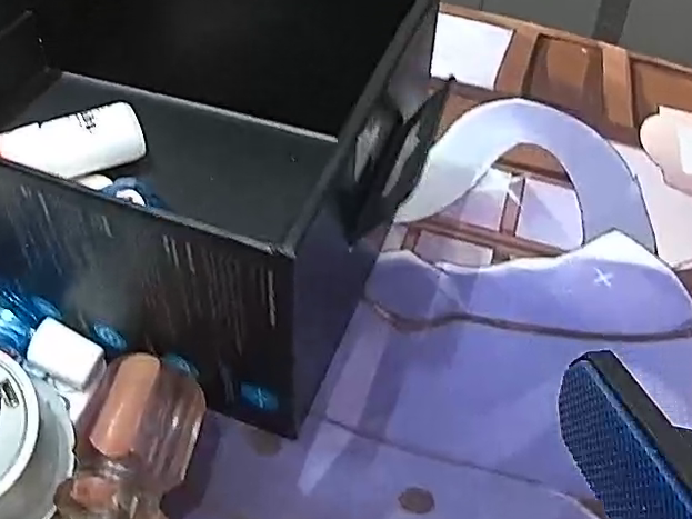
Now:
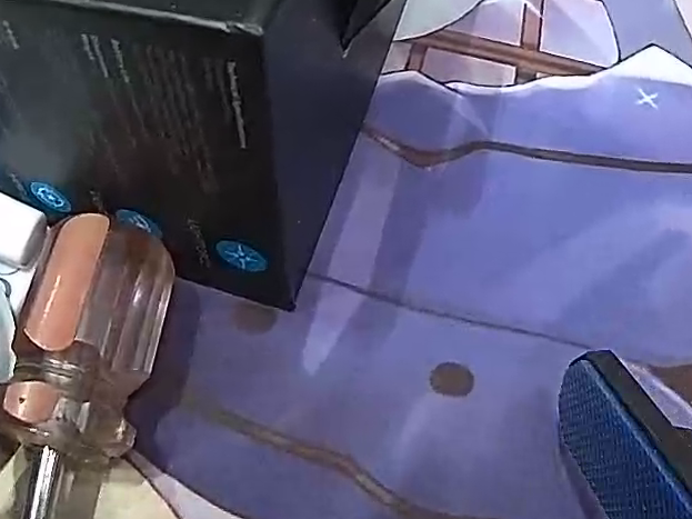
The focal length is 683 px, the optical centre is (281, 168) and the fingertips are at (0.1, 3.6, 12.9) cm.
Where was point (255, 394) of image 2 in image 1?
[261, 502]
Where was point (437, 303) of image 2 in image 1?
[410, 442]
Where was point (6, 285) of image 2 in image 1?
[65, 400]
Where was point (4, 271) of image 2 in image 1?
[65, 390]
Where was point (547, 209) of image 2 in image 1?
[507, 370]
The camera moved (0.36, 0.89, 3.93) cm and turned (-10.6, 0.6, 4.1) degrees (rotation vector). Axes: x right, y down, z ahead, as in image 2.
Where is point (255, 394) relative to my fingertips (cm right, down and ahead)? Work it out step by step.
Same point in image 1: (261, 502)
Lens distortion: too large to triangulate
Depth ≈ 12.7 cm
Right of the camera ≈ -0.5 cm
Down from the camera ≈ 4.4 cm
Offset = (right, down, depth) - fingertips = (-0.5, 4.4, 12.7) - (0.1, 3.6, 12.9) = (-0.6, 0.8, -0.2) cm
Would closing now pinch that exact spot? yes
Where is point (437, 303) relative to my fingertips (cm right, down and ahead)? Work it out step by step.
Same point in image 1: (410, 442)
Lens distortion: too large to triangulate
Depth ≈ 13.6 cm
Right of the camera = (x - centre x) × depth / focal length = (437 - 281) × 13.6 / 683 = 3.1 cm
Down from the camera = (y - centre y) × depth / focal length = (303 - 168) × 13.6 / 683 = 2.7 cm
Offset = (right, down, depth) - fingertips = (3.1, 2.7, 13.6) - (0.1, 3.6, 12.9) = (3.0, -0.9, 0.7) cm
Would closing now pinch that exact spot? maybe
